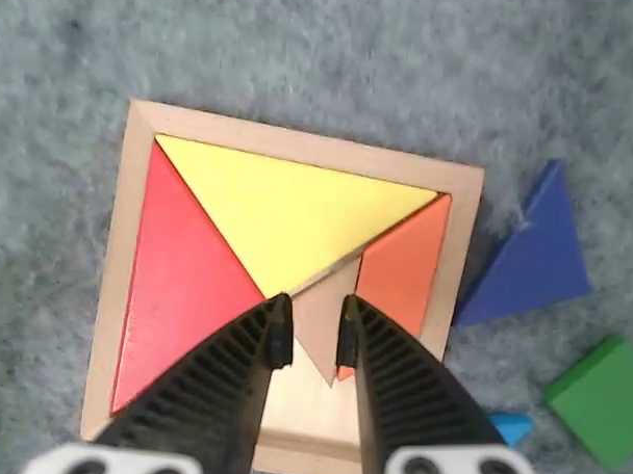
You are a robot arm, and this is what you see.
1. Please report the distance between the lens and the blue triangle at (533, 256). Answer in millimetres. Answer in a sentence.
Relative to the camera, the blue triangle at (533, 256) sits at a depth of 163 mm.
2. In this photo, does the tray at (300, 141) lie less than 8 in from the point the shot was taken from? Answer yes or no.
Yes
